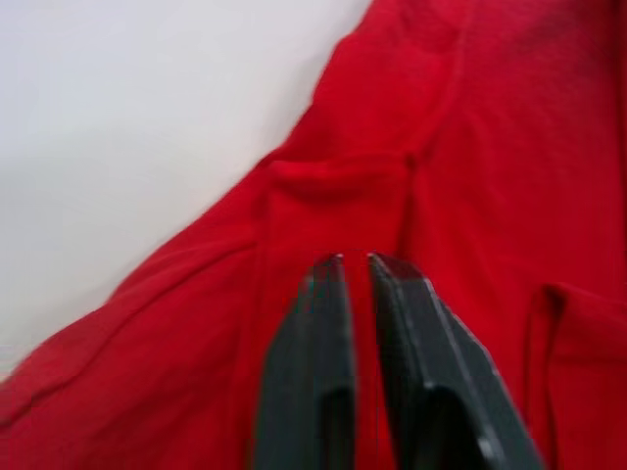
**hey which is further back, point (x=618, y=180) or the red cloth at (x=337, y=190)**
point (x=618, y=180)

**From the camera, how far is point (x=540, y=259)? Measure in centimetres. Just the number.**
13.7

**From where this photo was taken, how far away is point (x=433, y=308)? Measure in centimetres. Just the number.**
6.9

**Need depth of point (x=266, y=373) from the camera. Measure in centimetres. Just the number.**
6.3

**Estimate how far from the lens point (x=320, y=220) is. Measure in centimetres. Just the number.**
12.3

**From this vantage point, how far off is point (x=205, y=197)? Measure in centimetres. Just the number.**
13.3

